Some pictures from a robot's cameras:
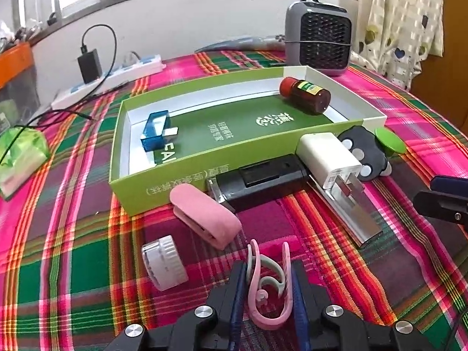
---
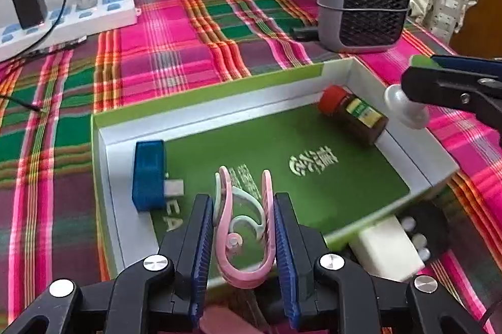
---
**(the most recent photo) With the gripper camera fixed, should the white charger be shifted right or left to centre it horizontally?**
left

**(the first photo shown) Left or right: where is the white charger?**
right

